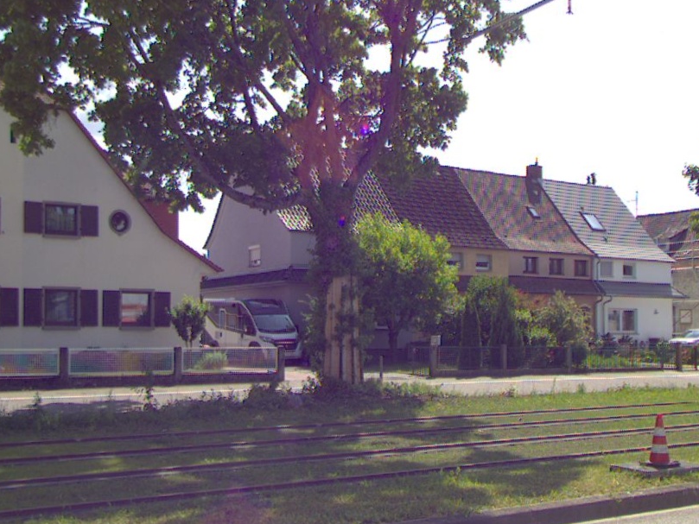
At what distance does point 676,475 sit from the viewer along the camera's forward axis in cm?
826

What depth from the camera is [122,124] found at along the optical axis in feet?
54.9

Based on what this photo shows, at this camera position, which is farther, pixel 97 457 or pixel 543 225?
pixel 543 225

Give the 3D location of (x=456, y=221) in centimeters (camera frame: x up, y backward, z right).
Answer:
(199, -4461, 553)

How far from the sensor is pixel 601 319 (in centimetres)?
4824

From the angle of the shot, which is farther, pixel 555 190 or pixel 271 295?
pixel 555 190

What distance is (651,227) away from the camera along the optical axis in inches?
2398

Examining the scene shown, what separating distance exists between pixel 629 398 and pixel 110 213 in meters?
20.0

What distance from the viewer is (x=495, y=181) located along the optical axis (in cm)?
4945

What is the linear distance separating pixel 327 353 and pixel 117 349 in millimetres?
12071

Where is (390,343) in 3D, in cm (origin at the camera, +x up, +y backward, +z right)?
(-337, -3653, 173)

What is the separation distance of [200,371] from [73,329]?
6.43m

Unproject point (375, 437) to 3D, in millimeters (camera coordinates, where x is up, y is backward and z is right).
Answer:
(-2305, -11555, 345)

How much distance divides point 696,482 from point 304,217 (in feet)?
38.2

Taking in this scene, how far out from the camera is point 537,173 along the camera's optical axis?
5245cm

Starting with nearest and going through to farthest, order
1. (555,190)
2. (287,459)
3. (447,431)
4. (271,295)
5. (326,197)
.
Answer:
(287,459) < (447,431) < (326,197) < (271,295) < (555,190)

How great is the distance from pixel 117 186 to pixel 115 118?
12.6 meters

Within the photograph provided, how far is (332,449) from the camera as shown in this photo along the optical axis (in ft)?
33.7

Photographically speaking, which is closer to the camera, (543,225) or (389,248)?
(389,248)

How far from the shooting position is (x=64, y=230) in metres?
28.2

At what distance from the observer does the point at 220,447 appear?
10.5 m

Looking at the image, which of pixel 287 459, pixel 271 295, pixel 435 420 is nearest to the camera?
pixel 287 459

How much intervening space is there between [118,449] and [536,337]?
24.3m
